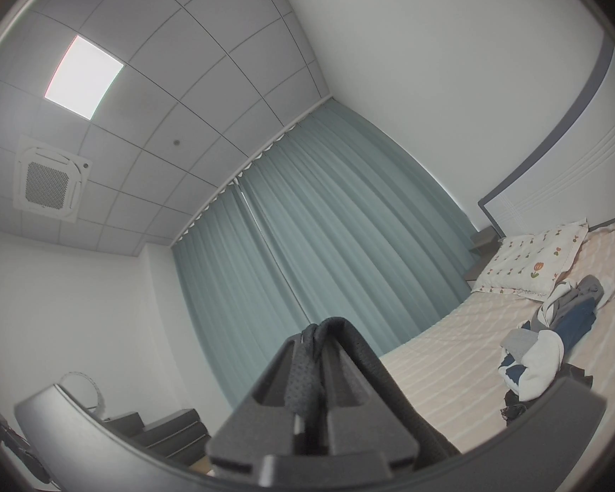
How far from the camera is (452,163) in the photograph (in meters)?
1.055

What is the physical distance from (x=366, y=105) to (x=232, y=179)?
188.7 cm

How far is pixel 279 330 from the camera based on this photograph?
1774 mm

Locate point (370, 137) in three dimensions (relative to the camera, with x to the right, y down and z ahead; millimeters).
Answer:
(672, -1152, 1723)

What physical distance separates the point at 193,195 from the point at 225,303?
4.881ft

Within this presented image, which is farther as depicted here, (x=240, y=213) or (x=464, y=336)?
(x=240, y=213)

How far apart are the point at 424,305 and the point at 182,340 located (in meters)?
2.747

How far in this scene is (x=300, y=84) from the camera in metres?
1.664

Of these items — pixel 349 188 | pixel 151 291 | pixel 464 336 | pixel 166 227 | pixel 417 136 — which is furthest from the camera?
pixel 166 227

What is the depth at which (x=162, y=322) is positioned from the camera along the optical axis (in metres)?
1.853

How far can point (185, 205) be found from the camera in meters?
2.219

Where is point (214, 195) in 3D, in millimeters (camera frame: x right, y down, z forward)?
(-1327, -716, 2380)

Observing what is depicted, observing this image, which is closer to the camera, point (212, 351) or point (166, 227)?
point (212, 351)

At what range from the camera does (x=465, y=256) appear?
4.195 ft

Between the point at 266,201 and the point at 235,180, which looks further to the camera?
the point at 235,180

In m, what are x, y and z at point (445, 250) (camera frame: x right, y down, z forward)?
(1.175, 0.044, 1.349)

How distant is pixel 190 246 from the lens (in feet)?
8.091

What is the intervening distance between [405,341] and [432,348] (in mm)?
655

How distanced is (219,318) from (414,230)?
2.355 metres

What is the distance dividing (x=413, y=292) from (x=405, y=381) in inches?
34.42

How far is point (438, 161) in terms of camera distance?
1.191 metres

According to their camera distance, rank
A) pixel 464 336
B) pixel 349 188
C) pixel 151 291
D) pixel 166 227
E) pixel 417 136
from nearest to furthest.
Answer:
pixel 464 336 → pixel 417 136 → pixel 349 188 → pixel 151 291 → pixel 166 227

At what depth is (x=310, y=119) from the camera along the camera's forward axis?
2035 mm
